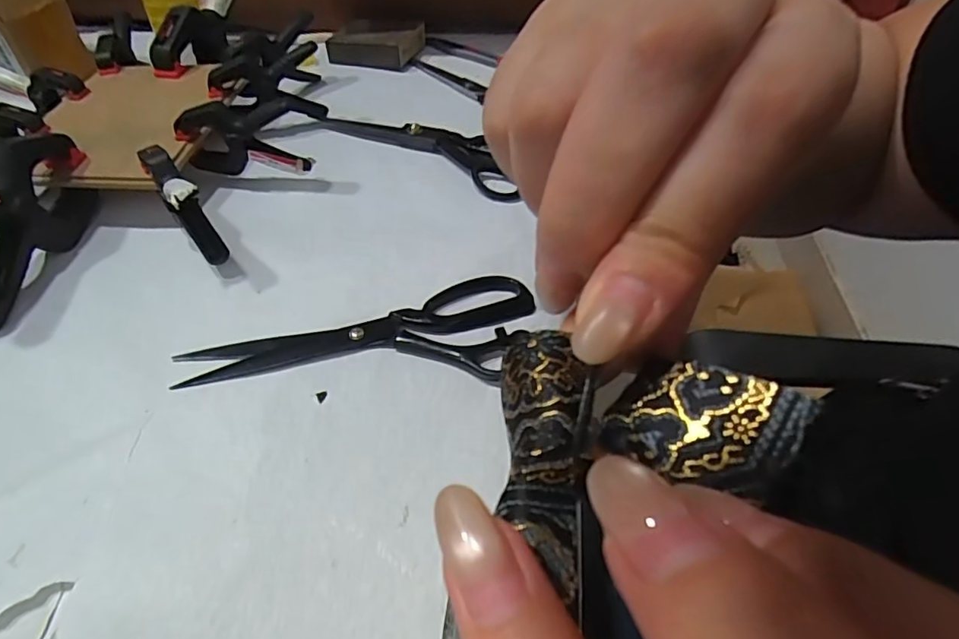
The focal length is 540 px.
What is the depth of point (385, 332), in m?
0.36
